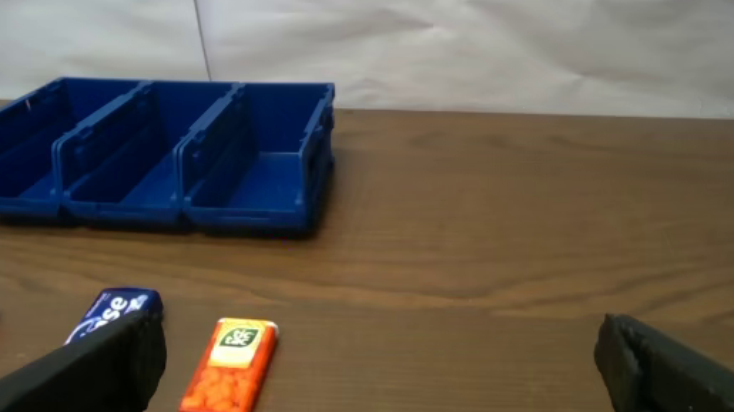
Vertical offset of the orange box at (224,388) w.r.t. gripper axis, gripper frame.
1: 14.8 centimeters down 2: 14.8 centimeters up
1

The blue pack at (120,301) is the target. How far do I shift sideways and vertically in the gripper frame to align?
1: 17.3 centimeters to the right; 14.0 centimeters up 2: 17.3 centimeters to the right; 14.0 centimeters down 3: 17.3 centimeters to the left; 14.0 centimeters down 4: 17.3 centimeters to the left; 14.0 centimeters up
3

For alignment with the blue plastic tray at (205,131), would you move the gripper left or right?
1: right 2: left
2

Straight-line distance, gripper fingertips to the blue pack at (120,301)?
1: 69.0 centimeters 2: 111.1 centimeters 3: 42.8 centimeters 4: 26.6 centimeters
4

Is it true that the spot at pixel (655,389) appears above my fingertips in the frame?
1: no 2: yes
1

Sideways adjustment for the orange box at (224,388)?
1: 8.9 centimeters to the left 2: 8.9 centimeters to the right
1

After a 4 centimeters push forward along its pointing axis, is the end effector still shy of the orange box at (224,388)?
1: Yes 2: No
1

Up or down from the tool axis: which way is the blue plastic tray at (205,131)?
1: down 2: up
1

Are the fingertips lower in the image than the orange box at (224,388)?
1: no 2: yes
1

